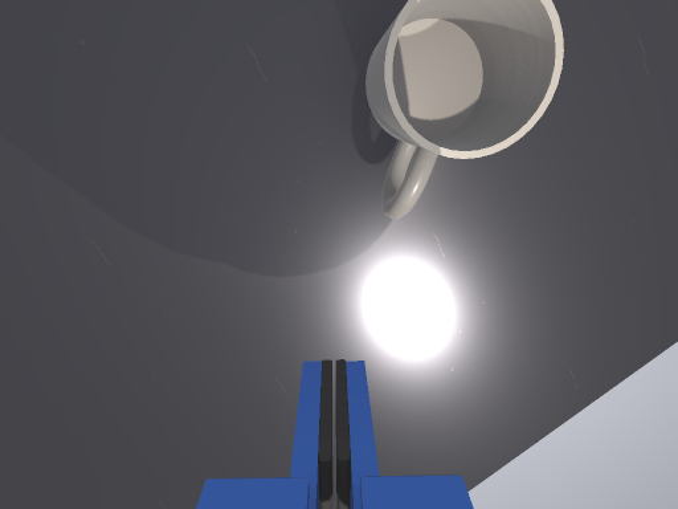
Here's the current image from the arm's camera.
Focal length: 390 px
Judging by eye, the mug at (x=460, y=84) is 8.6in from the camera.
The distance between the lens and pixel (x=197, y=16) is 8.2in.
The vector from the mug at (x=460, y=84) to pixel (x=664, y=183) has a length of 5.7in.
The camera is separated from pixel (x=664, y=183) by 9.6in.
Checking pixel (x=175, y=337) against pixel (x=199, y=479), the one with less depth is pixel (x=175, y=337).
